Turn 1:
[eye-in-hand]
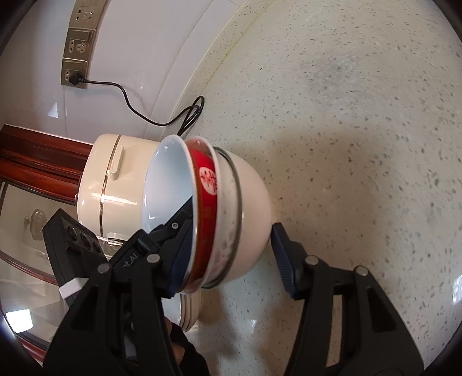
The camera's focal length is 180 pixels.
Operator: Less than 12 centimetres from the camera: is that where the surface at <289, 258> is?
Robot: yes
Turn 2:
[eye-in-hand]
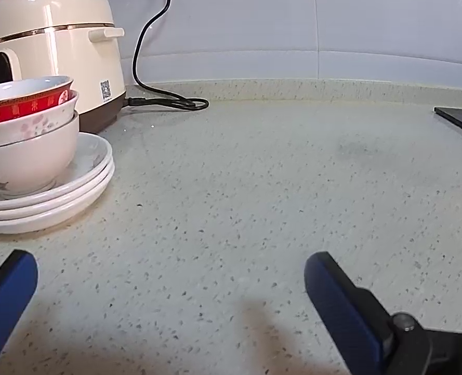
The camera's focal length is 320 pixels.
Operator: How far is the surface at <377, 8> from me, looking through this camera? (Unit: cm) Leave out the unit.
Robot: 48
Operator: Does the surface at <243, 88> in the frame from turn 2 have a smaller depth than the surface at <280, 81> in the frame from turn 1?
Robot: no
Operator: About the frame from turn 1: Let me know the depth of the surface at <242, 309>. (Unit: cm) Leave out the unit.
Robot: 13
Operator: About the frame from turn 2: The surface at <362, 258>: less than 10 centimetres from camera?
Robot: no
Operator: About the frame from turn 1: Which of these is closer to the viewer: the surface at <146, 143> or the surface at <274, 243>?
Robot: surface at <274, 243>
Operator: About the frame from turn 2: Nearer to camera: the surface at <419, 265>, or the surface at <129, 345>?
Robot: surface at <129, 345>
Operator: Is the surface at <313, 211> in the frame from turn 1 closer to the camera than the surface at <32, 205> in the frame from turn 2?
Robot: yes
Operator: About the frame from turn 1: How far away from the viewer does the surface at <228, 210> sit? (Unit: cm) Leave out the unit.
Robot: 8
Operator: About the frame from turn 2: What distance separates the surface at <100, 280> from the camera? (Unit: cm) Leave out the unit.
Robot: 16
